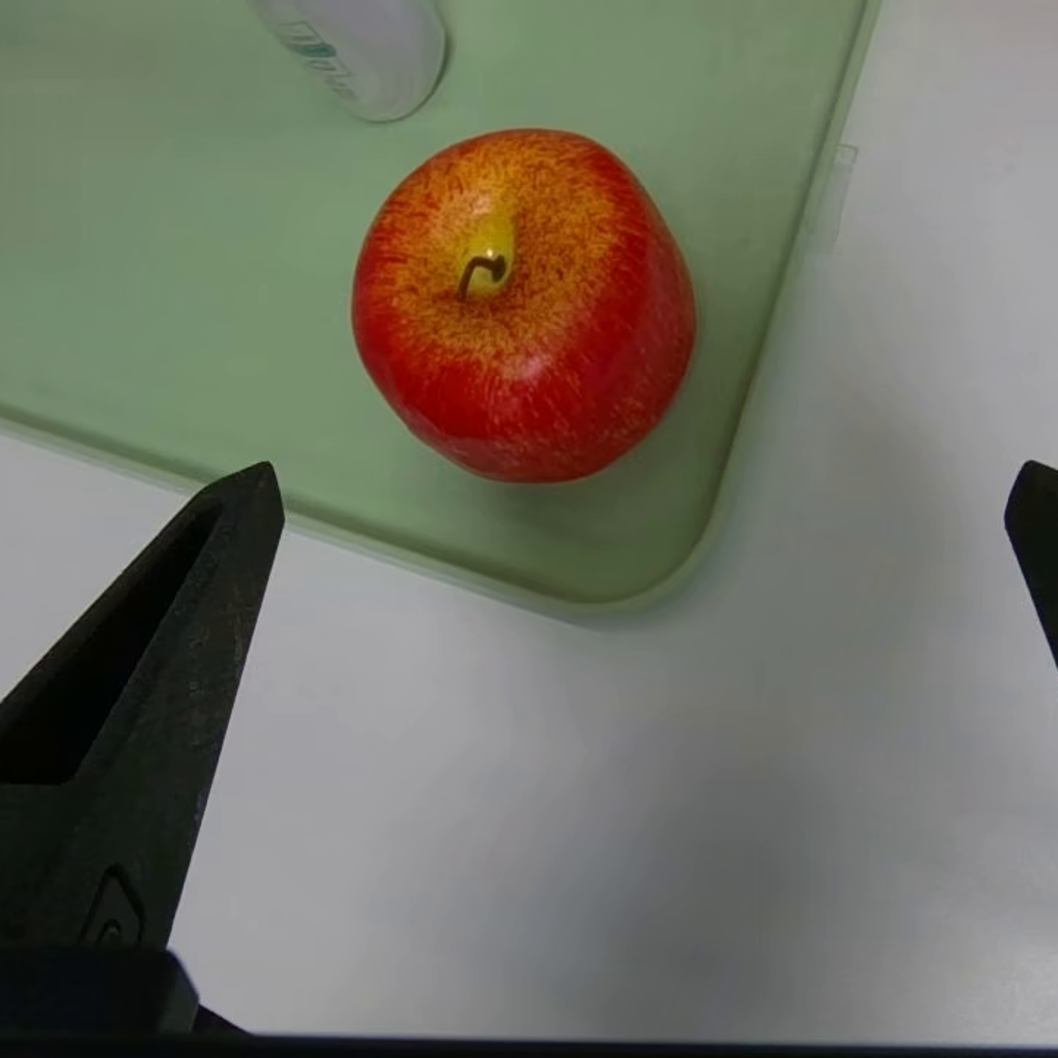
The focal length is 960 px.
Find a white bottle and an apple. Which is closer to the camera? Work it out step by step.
White bottle: at (346, 49), depth ≈ 26.8 cm
Apple: at (522, 274), depth ≈ 20.0 cm
Compare the depths: 20.0 < 26.8
Closer: apple
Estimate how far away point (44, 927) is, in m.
0.065
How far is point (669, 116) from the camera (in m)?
0.268
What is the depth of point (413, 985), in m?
0.256
